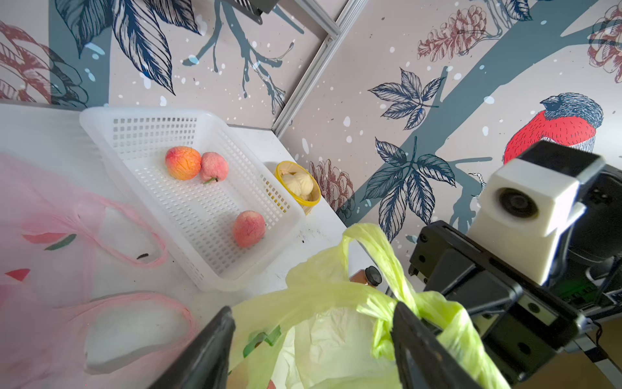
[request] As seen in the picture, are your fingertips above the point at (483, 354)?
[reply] Yes.
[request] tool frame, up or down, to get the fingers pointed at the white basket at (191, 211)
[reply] You'd move down.
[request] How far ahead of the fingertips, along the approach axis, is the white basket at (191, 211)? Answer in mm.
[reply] Roughly 313 millimeters.
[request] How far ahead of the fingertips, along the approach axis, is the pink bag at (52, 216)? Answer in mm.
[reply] Roughly 189 millimeters.
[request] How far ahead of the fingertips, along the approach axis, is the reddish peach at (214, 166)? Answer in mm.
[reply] Roughly 389 millimeters.
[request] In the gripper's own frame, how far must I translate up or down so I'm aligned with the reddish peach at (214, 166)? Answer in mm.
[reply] Move 86 millimeters down.
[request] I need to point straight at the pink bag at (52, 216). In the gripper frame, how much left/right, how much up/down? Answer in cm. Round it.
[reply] Move 35 centimeters to the left and 8 centimeters down.
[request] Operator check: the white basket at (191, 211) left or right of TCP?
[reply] Left for the white basket at (191, 211).
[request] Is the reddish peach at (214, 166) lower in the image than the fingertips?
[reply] No.
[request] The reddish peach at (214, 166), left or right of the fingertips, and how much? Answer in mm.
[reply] 208 millimeters to the left or so.
